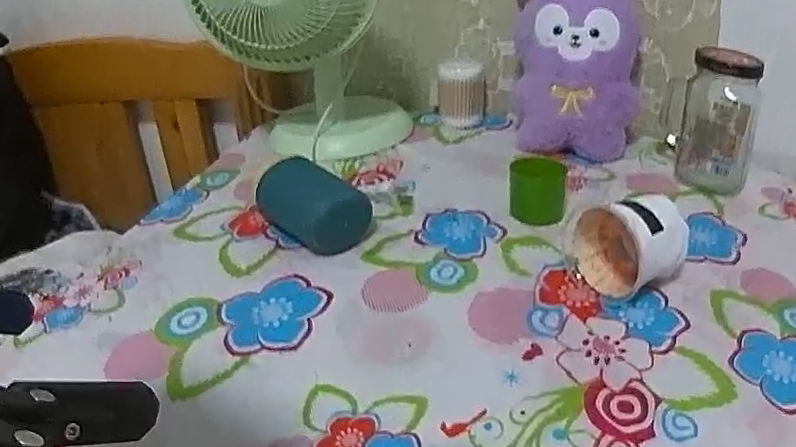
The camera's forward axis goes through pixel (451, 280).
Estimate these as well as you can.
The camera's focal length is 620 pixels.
Determine the 3D coordinates of the teal cylinder in the camera frame, defined as x forward, y left, z up, and express them in inches.
(19.2, 4.3, 2.7)

Assuming the axes x forward, y left, z up, what is the location of the jar in inches relative to the camera?
(21.6, -10.5, 6.6)

Roughly where is the purple plush relative to the camera, in inches? Use x forward, y left, z up for the axes and give x, y, z.
(23.8, -5.2, 9.5)

